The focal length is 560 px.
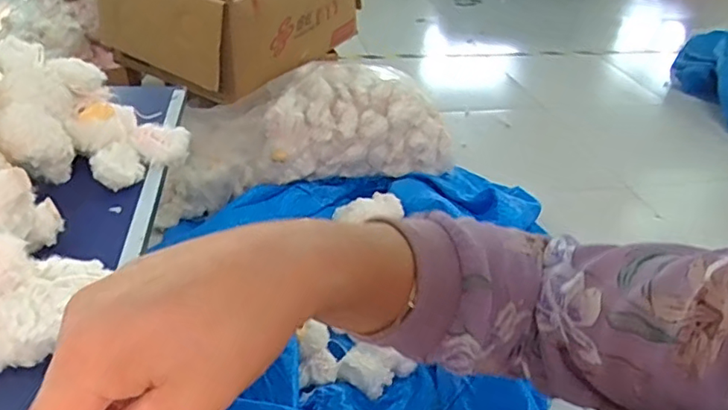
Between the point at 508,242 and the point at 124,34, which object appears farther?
the point at 124,34

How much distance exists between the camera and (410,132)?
1.618m

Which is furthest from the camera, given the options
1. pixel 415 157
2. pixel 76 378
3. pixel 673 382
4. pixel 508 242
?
pixel 415 157

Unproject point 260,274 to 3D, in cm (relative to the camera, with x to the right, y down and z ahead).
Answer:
(-4.2, 2.8, 22.7)

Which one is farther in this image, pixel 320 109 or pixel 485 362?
pixel 320 109

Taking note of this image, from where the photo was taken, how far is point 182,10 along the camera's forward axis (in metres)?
1.314

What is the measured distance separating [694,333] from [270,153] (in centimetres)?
130.0

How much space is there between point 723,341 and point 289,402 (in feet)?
2.755

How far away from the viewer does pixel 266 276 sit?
227mm

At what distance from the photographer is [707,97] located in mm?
2221

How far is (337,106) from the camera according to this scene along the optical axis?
5.086ft

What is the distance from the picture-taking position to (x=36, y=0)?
63.77 inches

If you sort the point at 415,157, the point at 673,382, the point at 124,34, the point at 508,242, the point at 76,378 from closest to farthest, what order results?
the point at 76,378 → the point at 673,382 → the point at 508,242 → the point at 124,34 → the point at 415,157

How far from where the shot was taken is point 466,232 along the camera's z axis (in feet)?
1.083

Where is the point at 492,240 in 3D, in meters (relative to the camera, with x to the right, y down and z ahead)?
(0.080, 0.022, 0.351)

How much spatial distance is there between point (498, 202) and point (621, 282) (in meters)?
1.123

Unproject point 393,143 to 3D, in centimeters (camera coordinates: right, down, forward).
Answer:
(8.5, -17.5, 160.8)

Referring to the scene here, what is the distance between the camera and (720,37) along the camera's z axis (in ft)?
8.035

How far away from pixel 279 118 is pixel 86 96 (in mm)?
693

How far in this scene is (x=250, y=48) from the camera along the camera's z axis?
145.3 centimetres

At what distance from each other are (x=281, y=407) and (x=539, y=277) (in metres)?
0.708

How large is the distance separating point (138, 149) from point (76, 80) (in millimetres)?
127

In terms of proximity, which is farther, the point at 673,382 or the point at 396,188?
the point at 396,188
